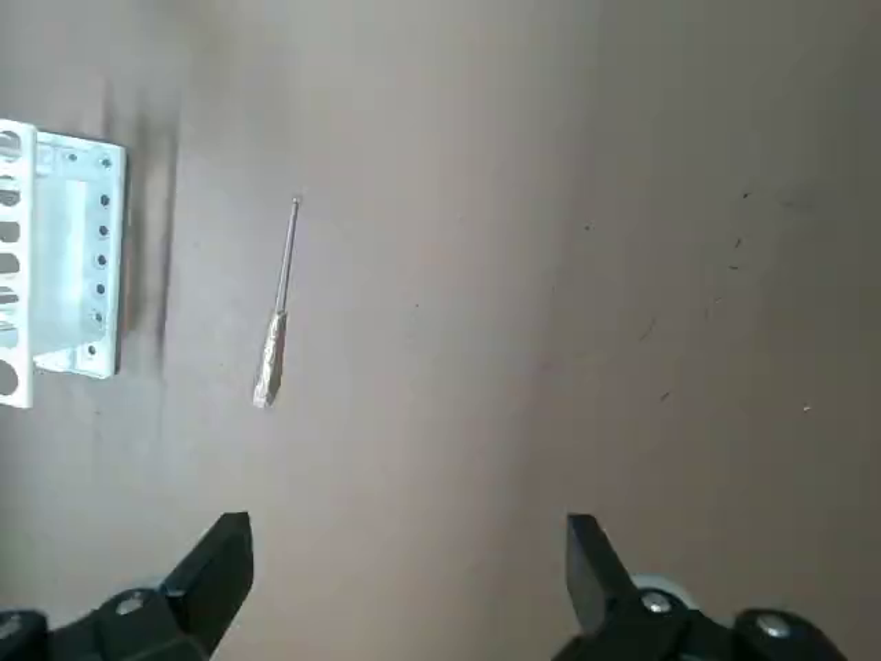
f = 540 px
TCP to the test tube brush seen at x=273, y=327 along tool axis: 13.3 in.
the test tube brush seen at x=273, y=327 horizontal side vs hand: Left.
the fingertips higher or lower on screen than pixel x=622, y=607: Higher.
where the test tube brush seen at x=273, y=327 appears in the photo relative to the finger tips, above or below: Above.
